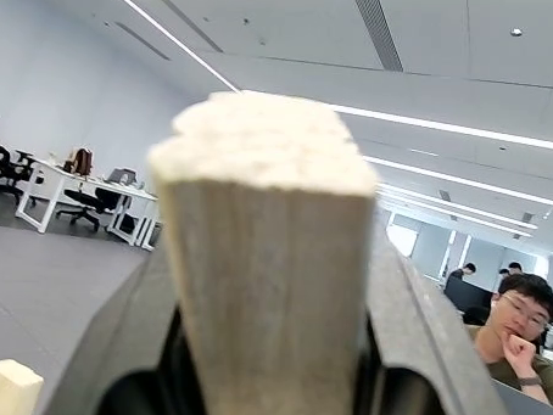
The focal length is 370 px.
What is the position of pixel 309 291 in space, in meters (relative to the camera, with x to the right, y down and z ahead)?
(0.005, 0.012, 0.052)

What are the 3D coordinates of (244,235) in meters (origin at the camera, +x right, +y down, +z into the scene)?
(-0.004, 0.004, 0.049)

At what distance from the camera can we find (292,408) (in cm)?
6.5

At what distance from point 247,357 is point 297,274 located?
0.70 inches

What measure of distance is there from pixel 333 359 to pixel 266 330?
1.2 centimetres

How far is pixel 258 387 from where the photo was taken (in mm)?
62

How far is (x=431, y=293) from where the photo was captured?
2.45 inches

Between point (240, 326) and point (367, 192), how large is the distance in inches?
1.08

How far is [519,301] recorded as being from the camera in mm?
1059

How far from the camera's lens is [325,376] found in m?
0.060

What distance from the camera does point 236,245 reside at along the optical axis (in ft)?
0.162

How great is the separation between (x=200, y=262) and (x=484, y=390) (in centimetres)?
4.3

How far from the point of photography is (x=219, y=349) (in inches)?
2.31

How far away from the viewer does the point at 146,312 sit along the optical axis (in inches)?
2.45

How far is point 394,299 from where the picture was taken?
0.060 m

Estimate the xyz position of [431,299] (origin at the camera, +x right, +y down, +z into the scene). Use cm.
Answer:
(2.6, 1.6, 6.1)
